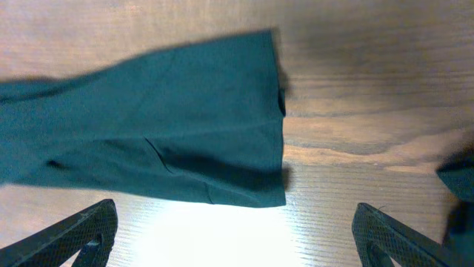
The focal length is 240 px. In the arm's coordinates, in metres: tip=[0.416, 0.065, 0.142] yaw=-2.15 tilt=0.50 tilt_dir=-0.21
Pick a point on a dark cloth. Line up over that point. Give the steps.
Dark cloth: at (158, 127)
Where the gripper would land: (264, 172)
Gap right in the picture: about -0.113 m
Gap up in the picture: about 0.045 m
Picture right, in the arm's axes = (cos(yaw), sin(yaw)) = (cos(-2.15), sin(-2.15)) = (-0.547, -0.837)
Picture up, in the arm's axes = (-sin(yaw), cos(yaw)) = (0.837, -0.547)
Move = gap right * picture right + gap up * picture up = -0.113 * (-0.547, -0.837) + 0.045 * (0.837, -0.547) = (0.099, 0.070) m
Target = tip + move = (0.416, 0.065) + (0.099, 0.070) = (0.515, 0.135) m
Length of the move = sqrt(0.099^2 + 0.070^2) = 0.121 m
Lined up before the move (within 0.02 m)? 0.121 >= 0.02, so no
